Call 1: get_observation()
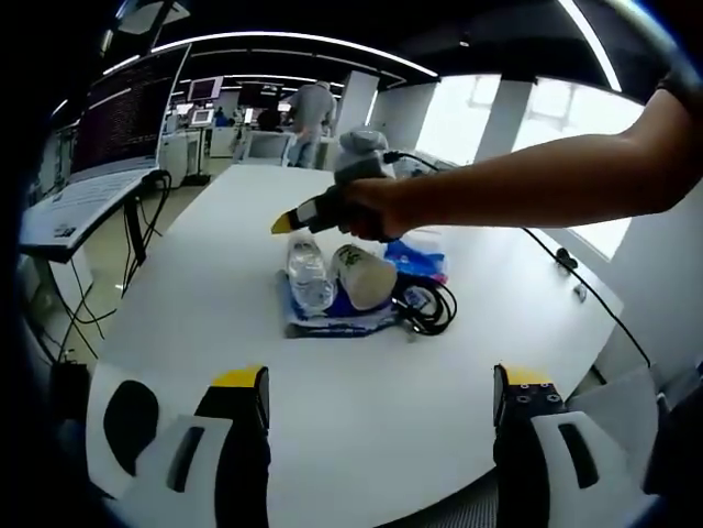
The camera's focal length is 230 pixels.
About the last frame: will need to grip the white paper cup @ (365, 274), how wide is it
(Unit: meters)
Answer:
roughly 0.067m
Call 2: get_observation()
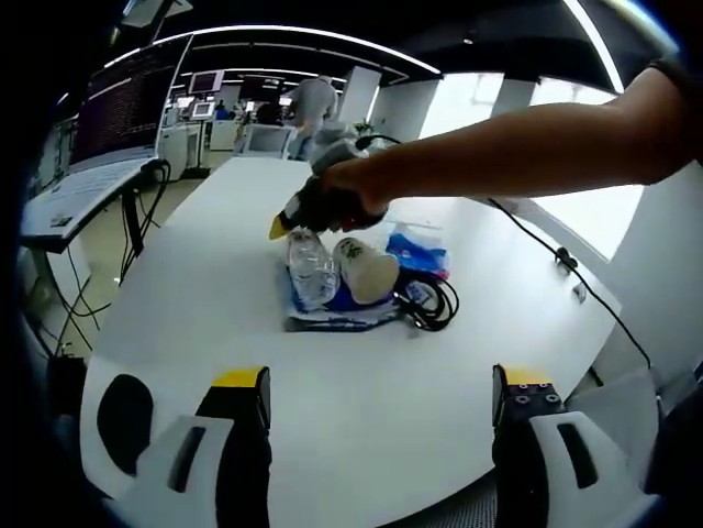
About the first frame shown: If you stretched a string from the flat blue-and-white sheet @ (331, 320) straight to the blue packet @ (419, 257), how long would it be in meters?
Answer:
I'd say 0.234m.
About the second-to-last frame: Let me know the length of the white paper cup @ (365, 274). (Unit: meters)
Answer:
0.095m or so.
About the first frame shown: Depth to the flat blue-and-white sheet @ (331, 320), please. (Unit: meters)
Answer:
0.286m.
